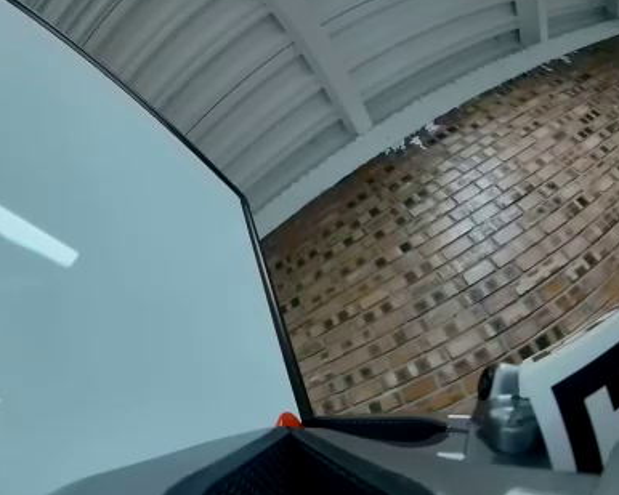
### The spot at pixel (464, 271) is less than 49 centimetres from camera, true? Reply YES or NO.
NO

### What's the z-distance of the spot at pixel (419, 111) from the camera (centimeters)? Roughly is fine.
The depth is 129 centimetres.

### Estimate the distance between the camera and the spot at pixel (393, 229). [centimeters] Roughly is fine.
I'd say 100 centimetres.

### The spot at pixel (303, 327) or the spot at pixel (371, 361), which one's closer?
The spot at pixel (371, 361), I think.

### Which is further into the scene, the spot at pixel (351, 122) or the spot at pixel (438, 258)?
The spot at pixel (351, 122), by depth.

